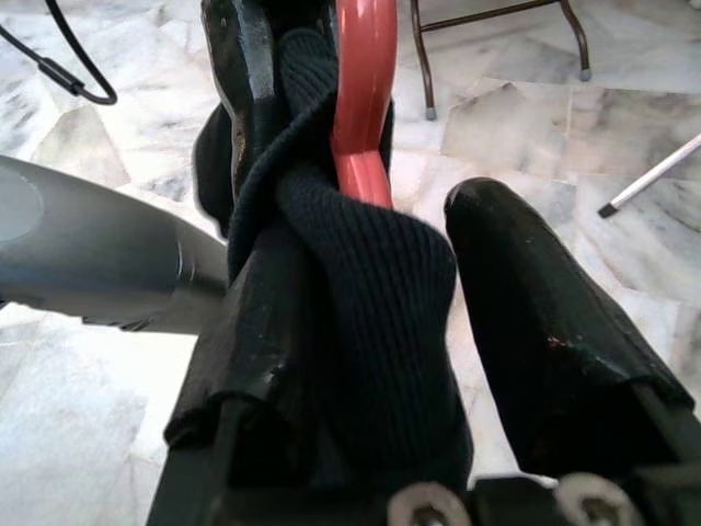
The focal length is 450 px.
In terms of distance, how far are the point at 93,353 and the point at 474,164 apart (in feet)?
3.12

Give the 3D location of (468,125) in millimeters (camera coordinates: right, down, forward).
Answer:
(299, -340, 1147)

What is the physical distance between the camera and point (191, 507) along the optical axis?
0.192ft

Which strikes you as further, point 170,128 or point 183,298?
point 170,128

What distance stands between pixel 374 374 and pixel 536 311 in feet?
0.08

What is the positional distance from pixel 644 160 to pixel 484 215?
1234 mm

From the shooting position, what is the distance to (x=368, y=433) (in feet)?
0.23

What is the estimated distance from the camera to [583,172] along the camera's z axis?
106.1 cm

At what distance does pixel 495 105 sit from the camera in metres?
1.18

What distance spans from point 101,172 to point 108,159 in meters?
0.04

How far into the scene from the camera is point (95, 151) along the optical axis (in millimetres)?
1110

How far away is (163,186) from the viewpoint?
1043mm

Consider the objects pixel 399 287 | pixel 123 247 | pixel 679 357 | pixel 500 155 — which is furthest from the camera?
pixel 500 155

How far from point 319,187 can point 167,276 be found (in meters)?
0.26

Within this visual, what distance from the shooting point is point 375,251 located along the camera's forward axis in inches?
2.53

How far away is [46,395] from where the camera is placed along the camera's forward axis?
0.87m

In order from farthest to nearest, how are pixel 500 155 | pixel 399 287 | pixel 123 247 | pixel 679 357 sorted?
pixel 500 155 > pixel 679 357 > pixel 123 247 > pixel 399 287

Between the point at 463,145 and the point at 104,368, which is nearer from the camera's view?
the point at 104,368

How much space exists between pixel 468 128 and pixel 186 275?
99.1cm

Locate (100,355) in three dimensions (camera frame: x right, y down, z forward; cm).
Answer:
(-51.9, 20.4, 89.9)

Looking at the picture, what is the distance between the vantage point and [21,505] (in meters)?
0.78

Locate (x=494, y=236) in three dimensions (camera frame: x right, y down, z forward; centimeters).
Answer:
(2.3, -0.3, 7.2)

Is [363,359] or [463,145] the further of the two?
[463,145]
